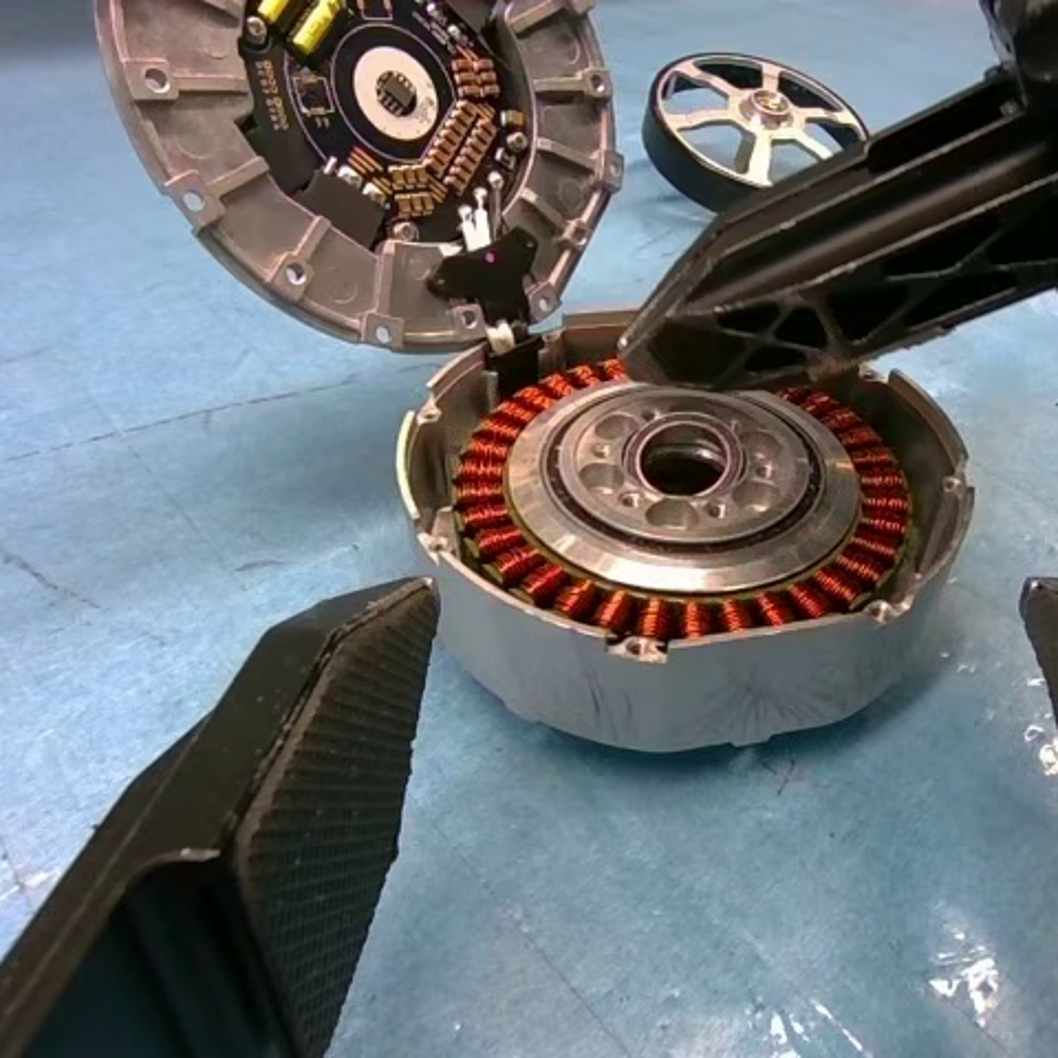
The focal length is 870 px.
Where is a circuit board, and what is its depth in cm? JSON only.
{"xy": [384, 120], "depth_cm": 15.7}
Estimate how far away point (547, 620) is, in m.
0.114
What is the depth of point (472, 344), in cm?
16.6
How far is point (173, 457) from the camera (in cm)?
18.9
